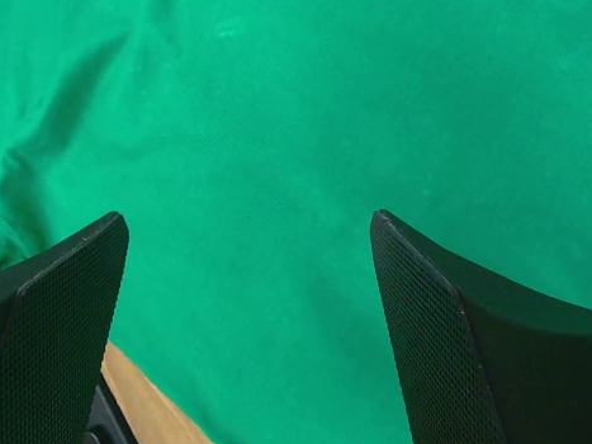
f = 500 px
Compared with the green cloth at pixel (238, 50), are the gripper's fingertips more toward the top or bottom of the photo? bottom
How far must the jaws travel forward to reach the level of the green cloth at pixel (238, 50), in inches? 5.3
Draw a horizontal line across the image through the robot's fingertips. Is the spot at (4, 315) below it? yes
